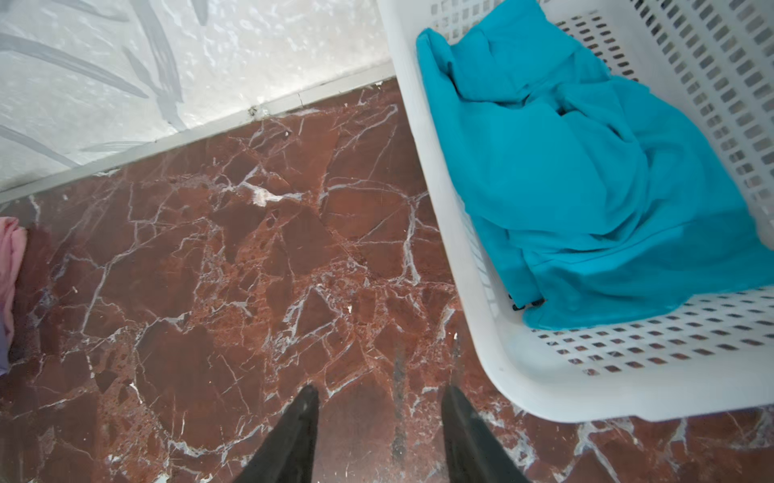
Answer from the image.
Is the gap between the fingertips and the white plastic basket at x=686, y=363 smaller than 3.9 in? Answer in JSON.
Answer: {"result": false}
